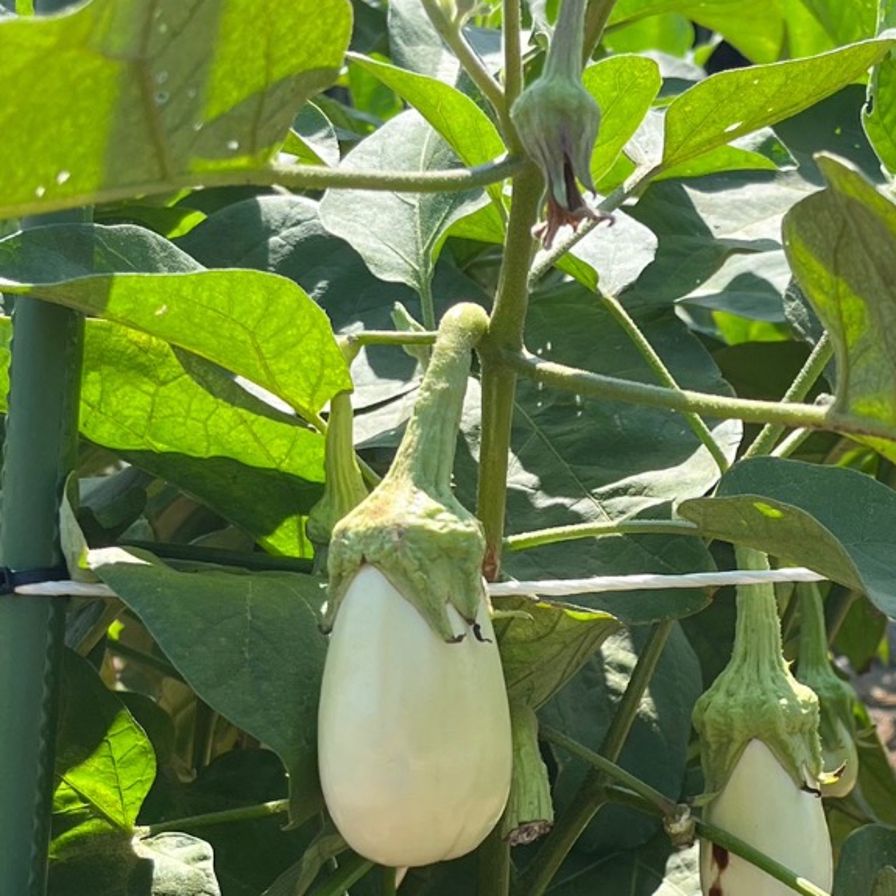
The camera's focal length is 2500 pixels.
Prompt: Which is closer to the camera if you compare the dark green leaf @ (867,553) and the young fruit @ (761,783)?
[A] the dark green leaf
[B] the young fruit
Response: A

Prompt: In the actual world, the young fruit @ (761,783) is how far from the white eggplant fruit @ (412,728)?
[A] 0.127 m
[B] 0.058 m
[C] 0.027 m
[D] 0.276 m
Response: D

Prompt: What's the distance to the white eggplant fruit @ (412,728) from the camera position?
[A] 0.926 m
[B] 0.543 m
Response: A

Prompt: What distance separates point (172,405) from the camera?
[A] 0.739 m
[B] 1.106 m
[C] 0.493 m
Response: B

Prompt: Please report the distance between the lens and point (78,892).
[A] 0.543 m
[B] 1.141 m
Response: B

